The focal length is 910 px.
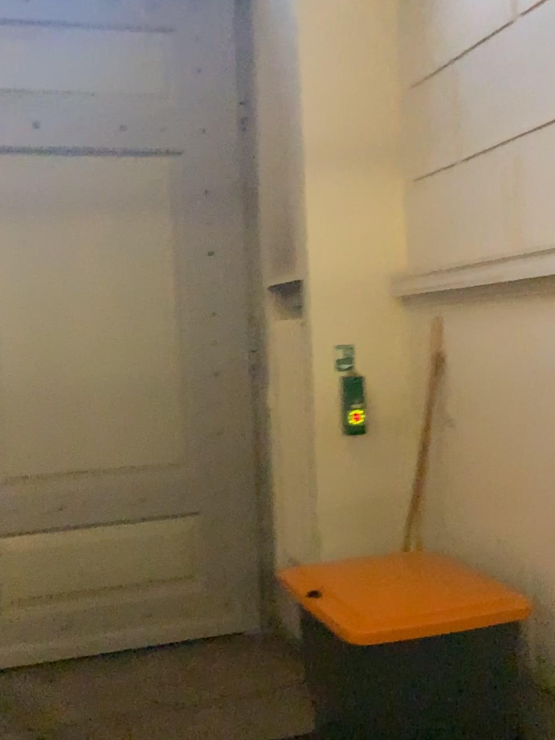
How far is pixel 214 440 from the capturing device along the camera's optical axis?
15.4 ft

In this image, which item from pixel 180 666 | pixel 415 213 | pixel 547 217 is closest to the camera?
pixel 547 217

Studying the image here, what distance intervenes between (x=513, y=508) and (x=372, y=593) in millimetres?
657

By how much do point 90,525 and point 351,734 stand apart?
2.10 meters

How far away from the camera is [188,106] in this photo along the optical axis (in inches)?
182

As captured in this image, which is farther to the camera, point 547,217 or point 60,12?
point 60,12

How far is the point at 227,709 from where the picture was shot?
3764 mm

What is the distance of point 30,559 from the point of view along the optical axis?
4.44 meters

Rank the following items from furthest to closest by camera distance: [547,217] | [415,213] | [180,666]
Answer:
[180,666] → [415,213] → [547,217]

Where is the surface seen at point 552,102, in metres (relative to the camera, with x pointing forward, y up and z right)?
(2.86, 0.84, 0.87)

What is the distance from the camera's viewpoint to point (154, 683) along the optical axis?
4099 mm

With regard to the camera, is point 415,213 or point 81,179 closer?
point 415,213

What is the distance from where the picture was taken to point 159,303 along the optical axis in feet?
15.2

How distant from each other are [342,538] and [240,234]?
1625 mm

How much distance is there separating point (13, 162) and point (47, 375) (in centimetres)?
103

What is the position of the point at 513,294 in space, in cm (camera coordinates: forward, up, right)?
(324, 27, 85)

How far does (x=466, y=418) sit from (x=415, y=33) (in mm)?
1667

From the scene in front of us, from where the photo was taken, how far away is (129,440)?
15.1ft

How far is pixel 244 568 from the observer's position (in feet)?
15.5

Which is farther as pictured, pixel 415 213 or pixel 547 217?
pixel 415 213

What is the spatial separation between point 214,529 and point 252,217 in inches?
63.3

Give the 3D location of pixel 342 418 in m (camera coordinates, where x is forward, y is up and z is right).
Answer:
(4.08, -0.22, 0.29)

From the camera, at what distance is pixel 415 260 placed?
12.9 feet
